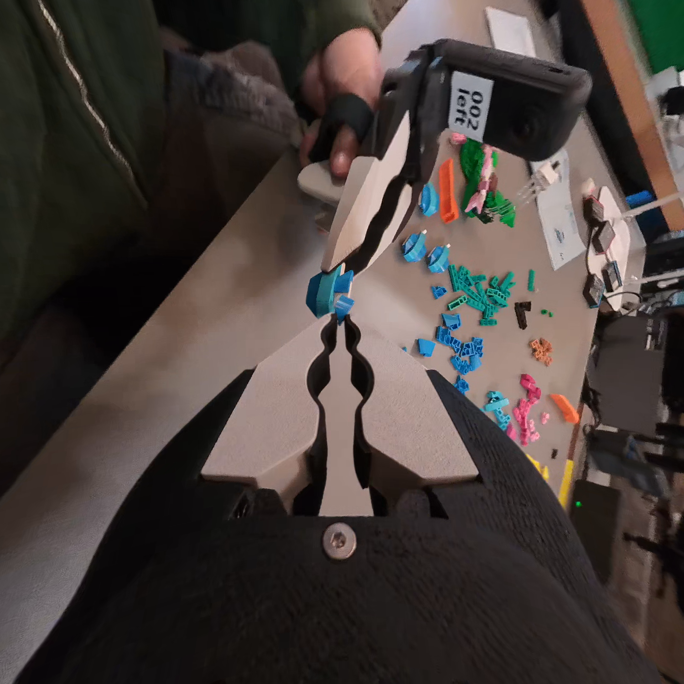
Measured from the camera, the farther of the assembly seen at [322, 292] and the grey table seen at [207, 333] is the grey table.
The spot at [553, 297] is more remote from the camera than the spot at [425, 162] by 254 mm.
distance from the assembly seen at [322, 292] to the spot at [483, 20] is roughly 536 mm
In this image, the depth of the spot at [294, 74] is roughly 202 mm.
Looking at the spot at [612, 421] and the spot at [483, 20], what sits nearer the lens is the spot at [483, 20].
